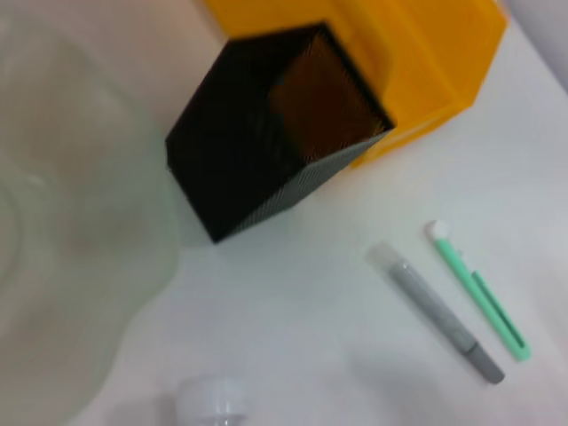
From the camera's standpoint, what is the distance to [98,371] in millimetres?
232

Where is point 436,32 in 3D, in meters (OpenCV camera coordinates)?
(0.119, -0.138, 0.410)

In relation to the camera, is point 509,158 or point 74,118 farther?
point 509,158

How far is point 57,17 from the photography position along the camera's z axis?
0.339 meters

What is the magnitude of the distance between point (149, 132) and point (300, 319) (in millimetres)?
148

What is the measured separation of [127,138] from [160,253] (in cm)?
6.4

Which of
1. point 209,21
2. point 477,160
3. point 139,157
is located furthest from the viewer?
point 477,160

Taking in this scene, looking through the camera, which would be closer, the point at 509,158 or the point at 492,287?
the point at 492,287

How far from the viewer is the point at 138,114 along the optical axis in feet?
0.909

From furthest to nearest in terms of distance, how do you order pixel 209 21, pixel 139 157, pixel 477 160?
pixel 477 160
pixel 209 21
pixel 139 157

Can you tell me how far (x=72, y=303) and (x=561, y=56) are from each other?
65.2 centimetres

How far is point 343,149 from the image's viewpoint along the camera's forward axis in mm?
263

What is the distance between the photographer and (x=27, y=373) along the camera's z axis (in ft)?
0.783

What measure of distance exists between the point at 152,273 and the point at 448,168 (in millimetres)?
315

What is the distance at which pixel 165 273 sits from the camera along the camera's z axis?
0.820 ft

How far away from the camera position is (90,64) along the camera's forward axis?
27.2 cm

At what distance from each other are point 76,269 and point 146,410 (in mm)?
79

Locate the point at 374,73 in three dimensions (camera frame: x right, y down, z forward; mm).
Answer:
(54, -81, 309)

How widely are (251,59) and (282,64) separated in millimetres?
37

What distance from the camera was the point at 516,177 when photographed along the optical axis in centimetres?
52.5

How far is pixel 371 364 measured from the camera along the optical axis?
13.90 inches

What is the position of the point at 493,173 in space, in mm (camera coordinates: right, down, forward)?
(201, -40, 509)
